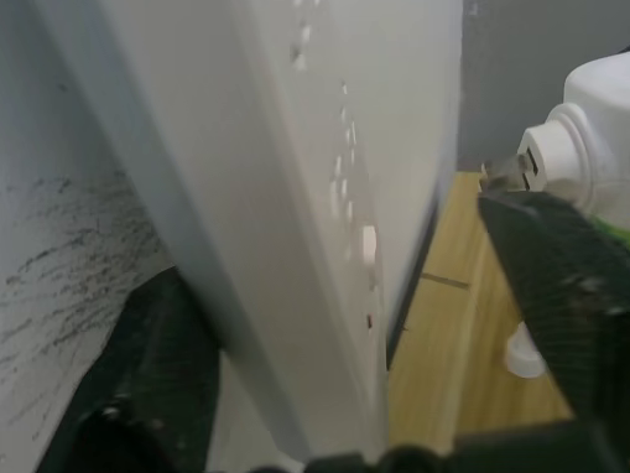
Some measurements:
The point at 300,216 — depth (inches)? 2.8 inches
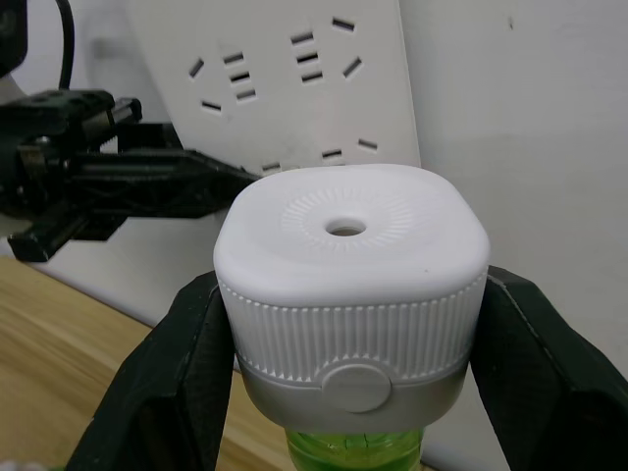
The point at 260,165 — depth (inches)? 6.3 inches
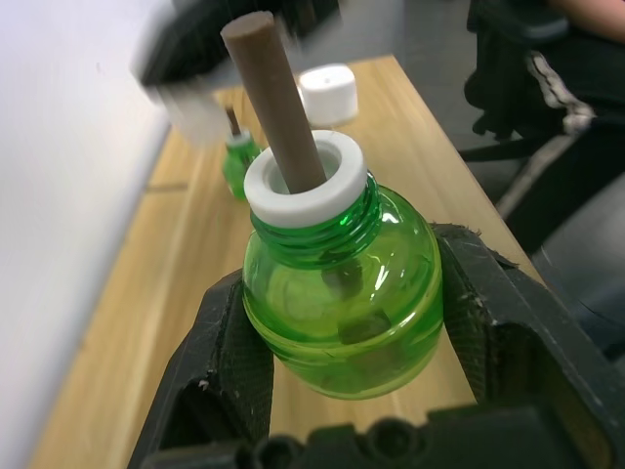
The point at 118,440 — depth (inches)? 7.4 inches
